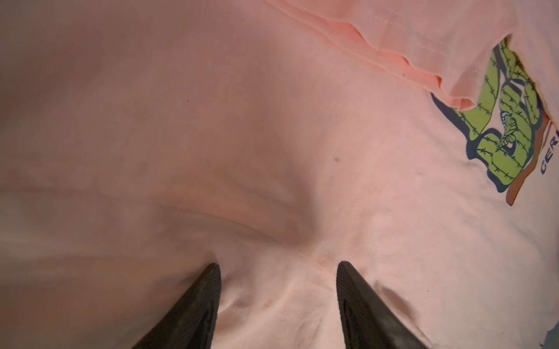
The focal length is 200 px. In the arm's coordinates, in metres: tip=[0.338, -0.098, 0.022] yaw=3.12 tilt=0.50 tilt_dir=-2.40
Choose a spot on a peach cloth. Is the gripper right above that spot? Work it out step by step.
Peach cloth: at (201, 137)
Spot straight below the gripper: (269, 264)
Offset right in the picture ≈ -0.031 m
Offset up in the picture ≈ 0.063 m
Picture right, in the arm's axes = (cos(yaw), sin(yaw)) = (cos(3.12), sin(3.12)) = (-1.000, 0.022)
Picture up, in the arm's axes = (-sin(yaw), cos(yaw)) = (-0.022, -1.000)
Move = offset right × picture right + offset up × picture up = -0.031 × (-1.000, 0.022) + 0.063 × (-0.022, -1.000) = (0.030, -0.064) m
Target = tip + move = (0.338, -0.098) + (0.030, -0.064) = (0.368, -0.162) m
Distance to move = √(0.030² + (-0.064)²) = 0.071 m
Lined up (within 0.02 m)? 0.071 ≥ 0.02, so no
